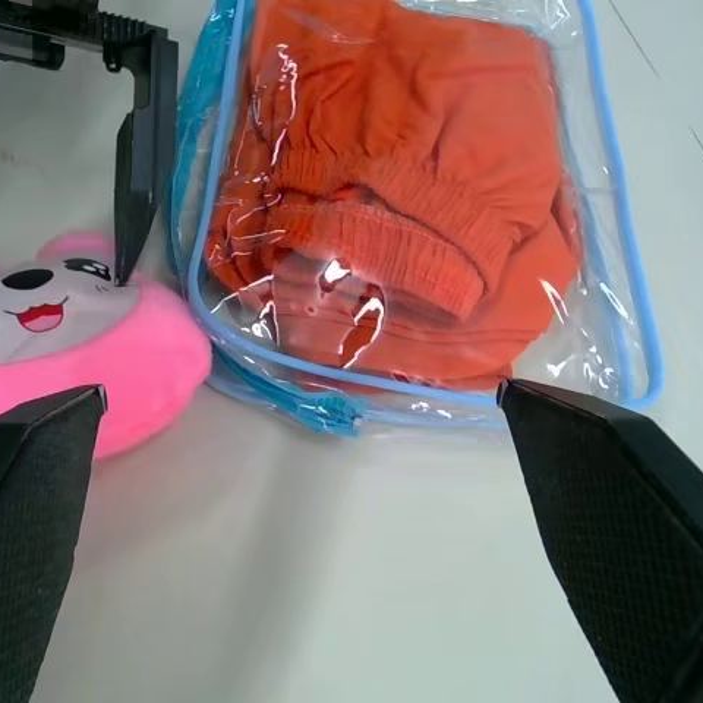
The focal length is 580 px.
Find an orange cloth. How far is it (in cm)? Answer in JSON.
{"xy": [396, 218], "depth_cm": 22.9}
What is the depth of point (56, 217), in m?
0.245
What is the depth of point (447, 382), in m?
0.223
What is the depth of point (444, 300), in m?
0.225
